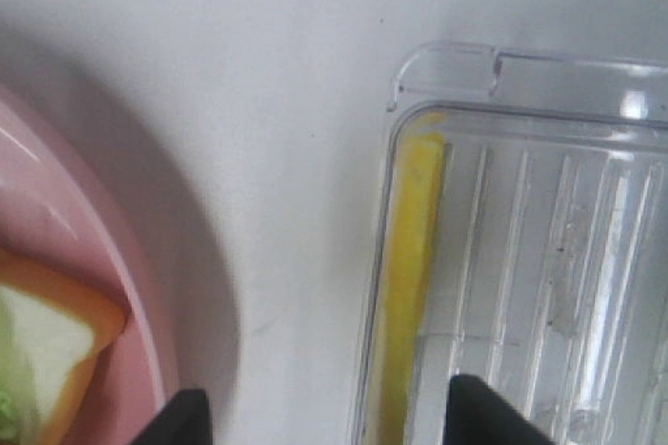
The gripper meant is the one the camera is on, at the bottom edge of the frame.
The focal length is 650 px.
How far across, left or right, is the bread slice @ [45, 324] from the jaws? Roughly is fine. Spell it out.
Answer: Left by three inches
depth of the bread slice @ [45, 324]
Roughly is fine. Spell it out.
Answer: Seven inches
